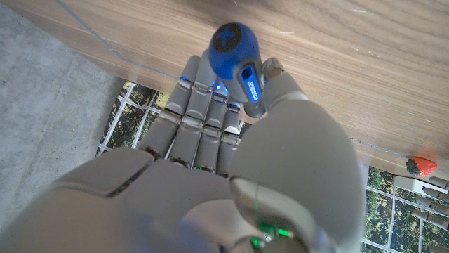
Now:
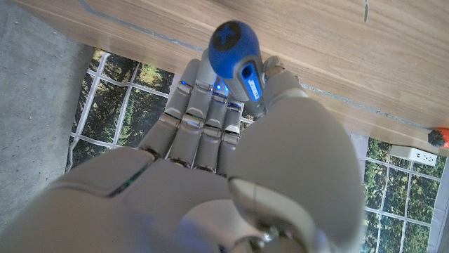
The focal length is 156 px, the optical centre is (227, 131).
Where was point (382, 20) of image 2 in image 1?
[295, 73]
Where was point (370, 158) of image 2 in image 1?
[372, 187]
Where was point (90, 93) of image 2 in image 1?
[117, 113]
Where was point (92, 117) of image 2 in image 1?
[116, 133]
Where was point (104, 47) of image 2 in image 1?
[132, 79]
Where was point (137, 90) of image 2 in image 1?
[152, 112]
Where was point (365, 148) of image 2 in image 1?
[366, 177]
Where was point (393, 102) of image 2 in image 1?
[354, 130]
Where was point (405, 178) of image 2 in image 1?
[415, 214]
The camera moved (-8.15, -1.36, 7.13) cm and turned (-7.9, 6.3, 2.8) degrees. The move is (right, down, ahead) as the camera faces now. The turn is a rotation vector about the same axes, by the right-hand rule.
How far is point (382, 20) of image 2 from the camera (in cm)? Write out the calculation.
Same point in image 1: (295, 73)
Lens distortion: small, but non-square pixels can throw off triangulation
Depth ≈ 15.1 cm
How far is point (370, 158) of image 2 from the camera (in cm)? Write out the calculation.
Same point in image 1: (372, 187)
Lens distortion: small, but non-square pixels can throw off triangulation
Depth ≈ 69.9 cm
